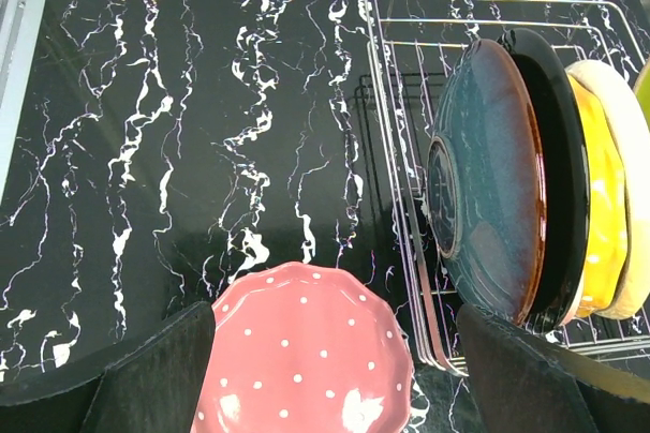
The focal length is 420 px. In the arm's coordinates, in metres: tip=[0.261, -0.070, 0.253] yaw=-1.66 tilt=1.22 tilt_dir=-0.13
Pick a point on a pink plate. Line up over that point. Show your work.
Pink plate: at (304, 404)
Going straight down, the gripper lands at: (306, 374)
Gap right in the image ≈ -0.001 m
Gap up in the image ≈ -0.026 m
Image right, in the arm's axes = (cos(yaw), sin(yaw)) = (cos(-1.66), sin(-1.66)) = (-0.089, -0.996)
Image up, in the arm's axes = (-sin(yaw), cos(yaw)) = (0.996, -0.089)
Move = gap right * image right + gap up * image up = -0.001 * (-0.089, -0.996) + (-0.026) * (0.996, -0.089) = (-0.026, 0.003) m
New position = tip + move = (0.261, -0.070) + (-0.026, 0.003) = (0.235, -0.067) m
Length of the move = sqrt((-0.026)^2 + 0.003^2) = 0.026 m
Lined up to begin with (within 0.02 m)? 0.026 >= 0.02, so no
